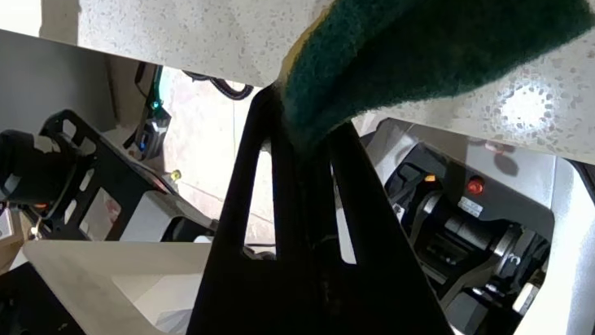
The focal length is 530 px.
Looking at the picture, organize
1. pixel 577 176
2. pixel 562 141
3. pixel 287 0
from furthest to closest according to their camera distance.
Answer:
pixel 577 176, pixel 287 0, pixel 562 141

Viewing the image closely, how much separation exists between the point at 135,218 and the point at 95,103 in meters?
1.663

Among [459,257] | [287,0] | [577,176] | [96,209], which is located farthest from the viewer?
[459,257]

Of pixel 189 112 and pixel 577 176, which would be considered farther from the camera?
pixel 189 112

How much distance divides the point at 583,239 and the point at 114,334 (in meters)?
0.826

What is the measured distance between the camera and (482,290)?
1.186 meters

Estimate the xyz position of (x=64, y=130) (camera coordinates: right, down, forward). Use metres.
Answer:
(-0.310, -0.048, 0.665)

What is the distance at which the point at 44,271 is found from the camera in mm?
309

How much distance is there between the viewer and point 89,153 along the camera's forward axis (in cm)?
63.8

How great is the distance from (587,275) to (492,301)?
0.270m

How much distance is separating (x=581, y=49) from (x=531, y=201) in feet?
2.401

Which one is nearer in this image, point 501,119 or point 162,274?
point 501,119

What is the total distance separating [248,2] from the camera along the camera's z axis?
14.87 inches

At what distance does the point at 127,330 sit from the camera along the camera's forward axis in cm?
30.5

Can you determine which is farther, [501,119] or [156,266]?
[156,266]

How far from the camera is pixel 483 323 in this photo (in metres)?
1.171

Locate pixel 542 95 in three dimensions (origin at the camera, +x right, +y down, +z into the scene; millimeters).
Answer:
(123, -37, 275)

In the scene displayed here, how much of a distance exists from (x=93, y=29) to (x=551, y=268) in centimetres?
82.3

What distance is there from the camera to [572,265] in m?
0.919

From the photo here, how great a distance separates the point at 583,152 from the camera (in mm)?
271

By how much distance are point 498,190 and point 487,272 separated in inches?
7.21

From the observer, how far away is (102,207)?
61.7 centimetres

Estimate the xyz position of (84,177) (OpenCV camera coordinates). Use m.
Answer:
(-0.267, 0.012, 0.632)
